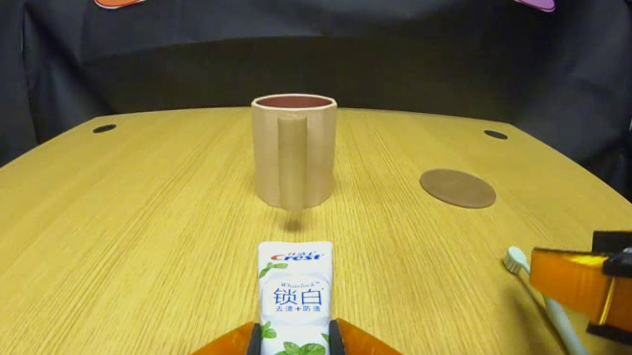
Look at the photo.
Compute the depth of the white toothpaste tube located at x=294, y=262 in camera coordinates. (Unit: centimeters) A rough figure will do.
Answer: Approximately 16 cm.
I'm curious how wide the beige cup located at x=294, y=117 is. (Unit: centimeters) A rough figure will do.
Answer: 7 cm or so.
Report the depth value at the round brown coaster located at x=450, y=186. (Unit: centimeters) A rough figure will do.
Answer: Somewhere near 30 cm.
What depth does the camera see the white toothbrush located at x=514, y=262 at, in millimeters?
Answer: Its depth is about 178 mm.
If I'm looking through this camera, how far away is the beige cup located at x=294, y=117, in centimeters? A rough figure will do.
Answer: That's 20 cm.
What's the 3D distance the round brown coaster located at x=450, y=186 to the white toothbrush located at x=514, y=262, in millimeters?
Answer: About 141 mm, straight-line.
